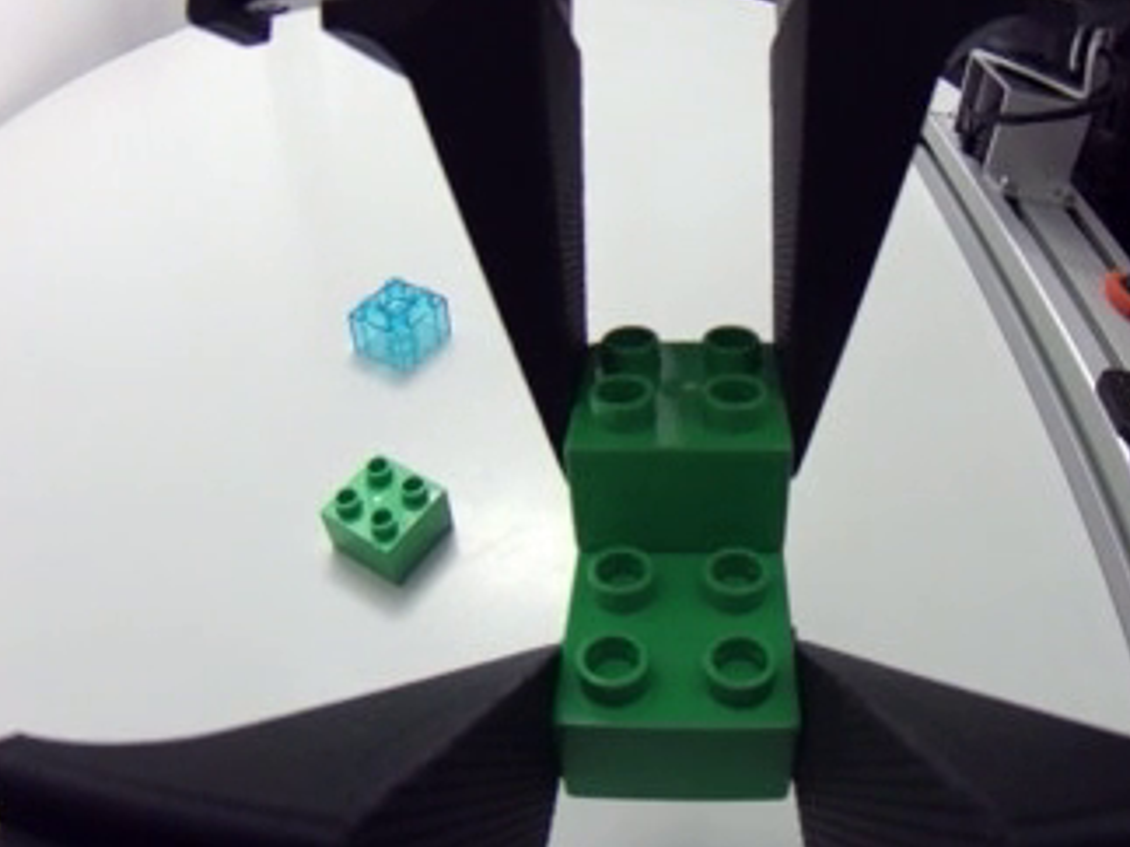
What's the minimum gripper opening that fits around the small green brick at column 390, row 512? Tell me briefly.
Probably around 3.6 centimeters.

camera to the small green brick at column 390, row 512 distance pls
Tell me briefly.
Looks like 24.3 centimeters.

